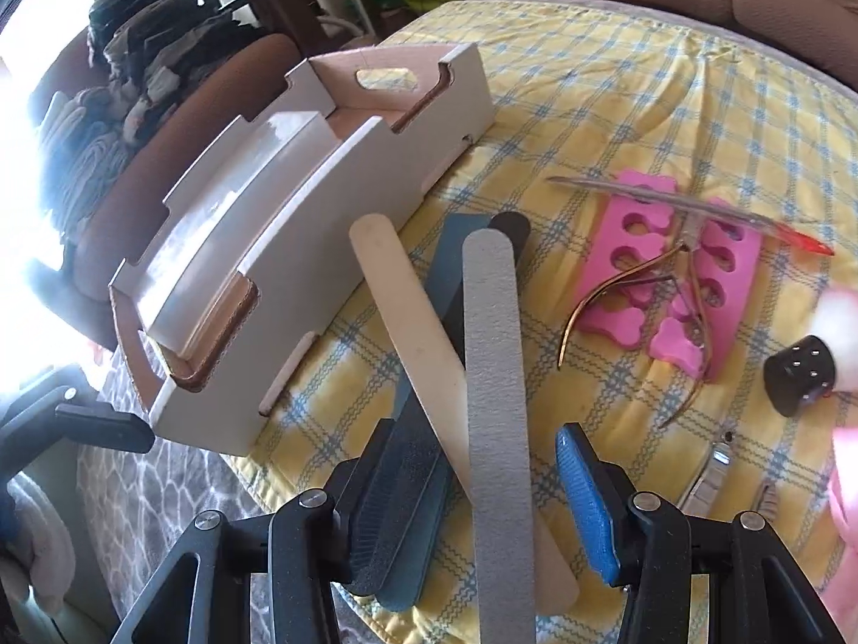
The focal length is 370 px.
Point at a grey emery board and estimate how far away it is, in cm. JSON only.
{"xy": [501, 495], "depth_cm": 10.7}
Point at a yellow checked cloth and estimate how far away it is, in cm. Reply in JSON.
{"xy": [595, 92], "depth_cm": 21.0}
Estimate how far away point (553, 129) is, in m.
0.202
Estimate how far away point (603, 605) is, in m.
0.104
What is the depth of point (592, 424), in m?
0.134
